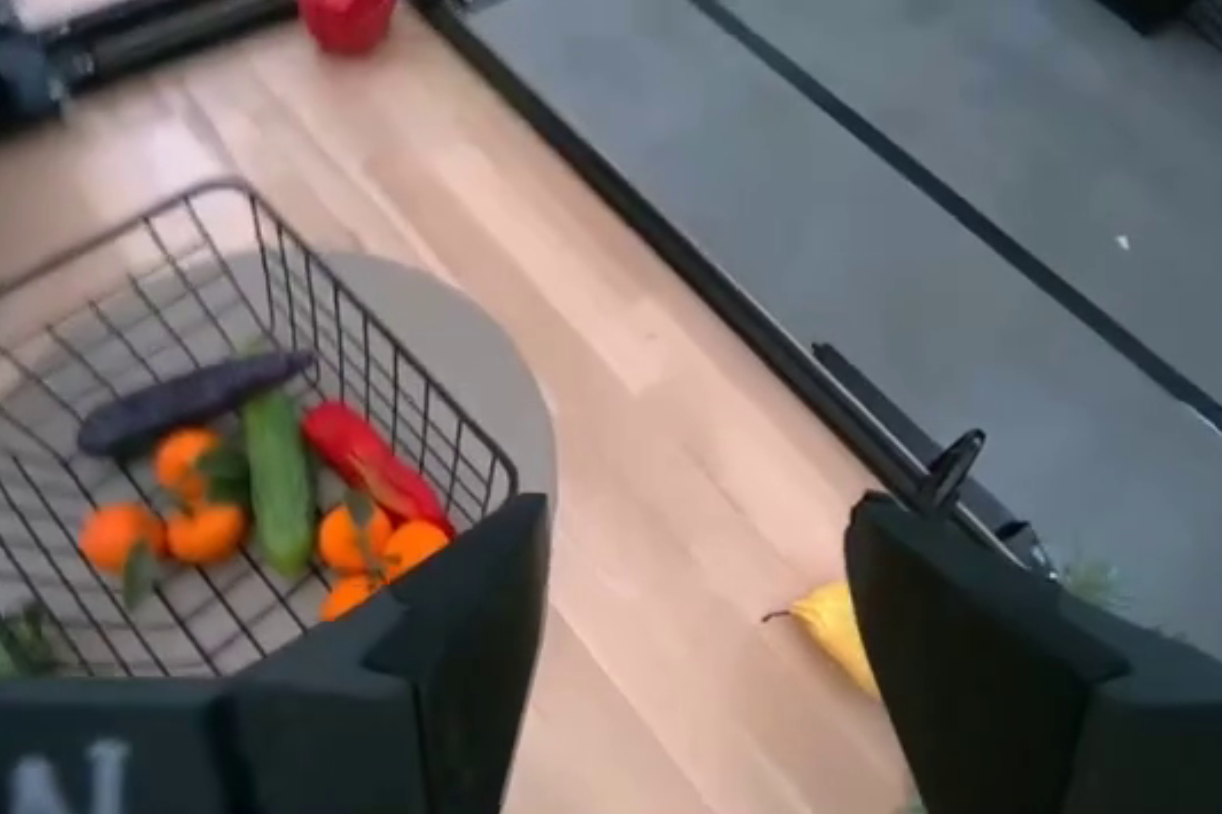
Relative to the red chili located at column 340, row 434, the purple eggplant located at column 193, row 397 is, in the camera's directions, 9.1 cm to the left, 2.4 cm up and 1.1 cm back.
In order to be centred horizontally, the cucumber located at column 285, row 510 would have to be shifted to the right.
